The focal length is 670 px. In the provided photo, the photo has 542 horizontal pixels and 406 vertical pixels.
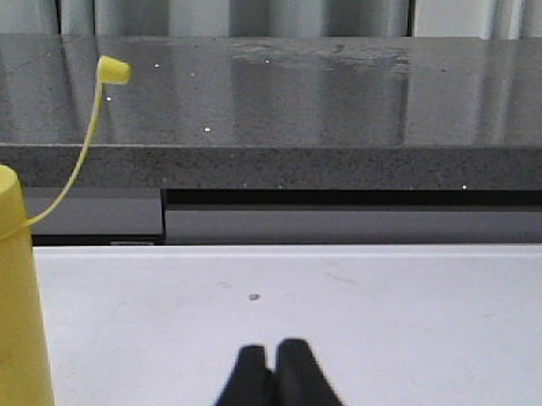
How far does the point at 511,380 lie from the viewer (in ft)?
1.391

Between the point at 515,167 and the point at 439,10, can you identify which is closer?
the point at 515,167

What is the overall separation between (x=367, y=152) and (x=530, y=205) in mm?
167

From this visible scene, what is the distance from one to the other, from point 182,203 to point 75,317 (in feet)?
0.502

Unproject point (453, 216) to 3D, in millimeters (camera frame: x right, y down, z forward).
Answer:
(163, 12, 601)

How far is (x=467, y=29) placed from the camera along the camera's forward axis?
1129 millimetres

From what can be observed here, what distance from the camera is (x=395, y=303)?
50.8cm

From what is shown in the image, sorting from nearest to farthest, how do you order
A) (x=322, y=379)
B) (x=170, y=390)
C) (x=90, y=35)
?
(x=322, y=379) < (x=170, y=390) < (x=90, y=35)

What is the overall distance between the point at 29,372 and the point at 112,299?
0.667 ft

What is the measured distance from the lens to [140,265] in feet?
1.853

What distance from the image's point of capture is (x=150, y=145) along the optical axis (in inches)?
22.20

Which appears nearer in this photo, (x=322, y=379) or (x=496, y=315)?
(x=322, y=379)

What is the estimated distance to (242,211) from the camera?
59.6 centimetres

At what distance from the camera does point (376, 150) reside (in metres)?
0.560

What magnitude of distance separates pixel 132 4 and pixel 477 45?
56.9 cm

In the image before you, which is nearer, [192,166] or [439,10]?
[192,166]

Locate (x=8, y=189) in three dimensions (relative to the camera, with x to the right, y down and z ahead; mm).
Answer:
(-111, -6, 284)

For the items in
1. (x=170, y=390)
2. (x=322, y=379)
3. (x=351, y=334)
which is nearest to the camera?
(x=322, y=379)

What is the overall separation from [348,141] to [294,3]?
0.642 meters

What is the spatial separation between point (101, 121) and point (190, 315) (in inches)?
9.12

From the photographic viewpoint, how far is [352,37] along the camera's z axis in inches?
43.33

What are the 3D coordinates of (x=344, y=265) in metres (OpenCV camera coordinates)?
(0.062, 0.053, 0.565)

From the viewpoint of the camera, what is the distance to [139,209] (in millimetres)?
610
